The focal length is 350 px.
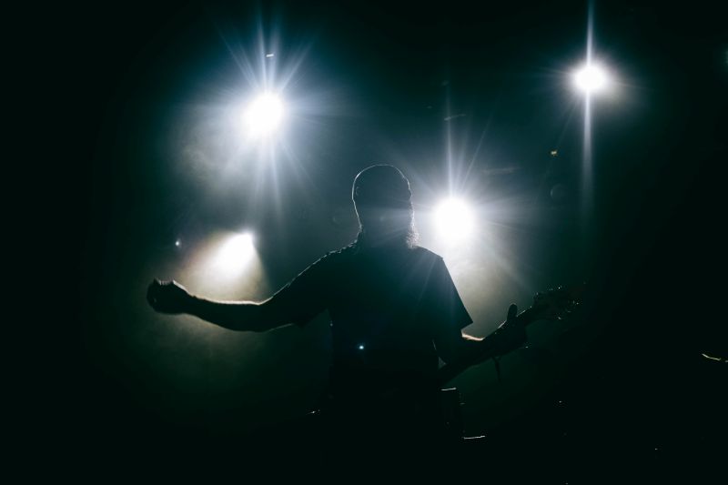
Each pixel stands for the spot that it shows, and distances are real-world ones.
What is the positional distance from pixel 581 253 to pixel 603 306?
93 cm

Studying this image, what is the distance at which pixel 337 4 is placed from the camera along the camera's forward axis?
11.4ft

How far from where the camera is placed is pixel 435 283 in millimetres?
1909

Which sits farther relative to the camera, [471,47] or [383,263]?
[471,47]

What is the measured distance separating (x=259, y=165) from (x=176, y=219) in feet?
4.46

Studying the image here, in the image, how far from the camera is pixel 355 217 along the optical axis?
545 centimetres

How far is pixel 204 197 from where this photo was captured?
196 inches

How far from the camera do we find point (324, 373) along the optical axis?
5273 millimetres

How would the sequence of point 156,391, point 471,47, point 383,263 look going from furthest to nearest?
point 156,391 → point 471,47 → point 383,263

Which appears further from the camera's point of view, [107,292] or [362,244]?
[107,292]

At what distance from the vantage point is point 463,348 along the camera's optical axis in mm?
1907

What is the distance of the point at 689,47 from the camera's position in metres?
3.83

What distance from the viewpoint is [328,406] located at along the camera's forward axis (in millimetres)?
1786

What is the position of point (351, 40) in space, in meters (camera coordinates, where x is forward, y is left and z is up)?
(3.82, 0.14, 2.23)

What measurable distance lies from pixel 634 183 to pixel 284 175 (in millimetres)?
4750

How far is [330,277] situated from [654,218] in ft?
14.3

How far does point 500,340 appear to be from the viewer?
201 centimetres

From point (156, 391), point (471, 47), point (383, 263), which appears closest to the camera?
point (383, 263)

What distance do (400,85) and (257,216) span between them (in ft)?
9.33

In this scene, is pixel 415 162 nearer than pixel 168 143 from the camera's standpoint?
No

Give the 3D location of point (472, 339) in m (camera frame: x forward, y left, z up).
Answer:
(1.95, -0.61, -0.55)

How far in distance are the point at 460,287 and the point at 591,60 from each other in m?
3.60

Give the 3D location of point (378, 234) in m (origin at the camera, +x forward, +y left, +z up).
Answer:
(2.07, -0.08, 0.05)
